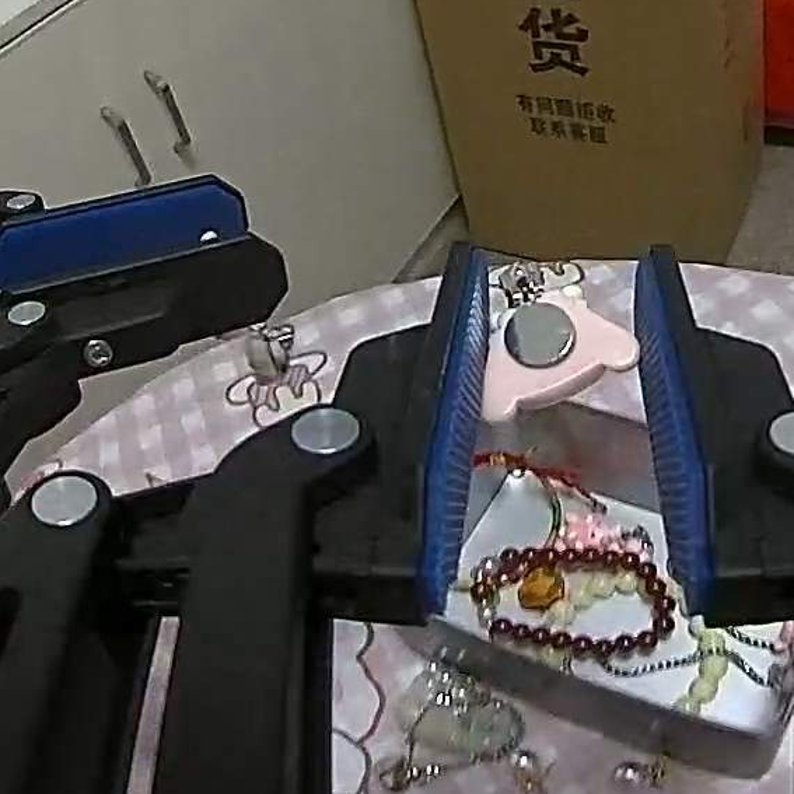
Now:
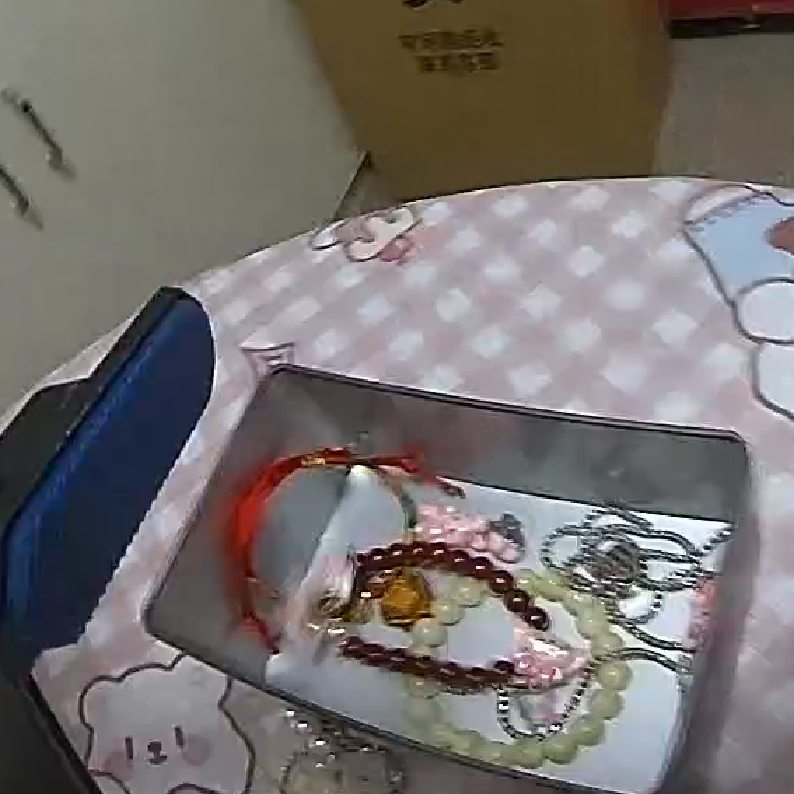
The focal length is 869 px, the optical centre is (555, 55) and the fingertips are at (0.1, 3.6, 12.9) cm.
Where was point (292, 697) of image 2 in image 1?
[442, 652]
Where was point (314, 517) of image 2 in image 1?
[476, 510]
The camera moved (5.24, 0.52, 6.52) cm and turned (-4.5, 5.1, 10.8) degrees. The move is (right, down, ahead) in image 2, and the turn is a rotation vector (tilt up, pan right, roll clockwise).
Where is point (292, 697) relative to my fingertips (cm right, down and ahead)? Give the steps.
Match in image 1: (442, 652)
Lens distortion: too large to triangulate
Depth by eye ≈ 15.6 cm
Right of the camera ≈ -6.2 cm
Down from the camera ≈ 15.2 cm
Offset = (right, down, depth) − fingertips = (-6.2, 15.2, 15.6) − (0.1, 3.6, 12.9) = (-6.3, 11.6, 2.7) cm
Between the fingers? no
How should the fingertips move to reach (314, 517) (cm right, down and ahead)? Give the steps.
Match in image 1: (476, 510)
Lens distortion: too large to triangulate
Depth by eye ≈ 24.3 cm
Right of the camera ≈ -7.8 cm
Down from the camera ≈ 14.9 cm
Offset = (right, down, depth) − fingertips = (-7.8, 14.9, 24.3) − (0.1, 3.6, 12.9) = (-7.9, 11.3, 11.4) cm
Between the fingers? no
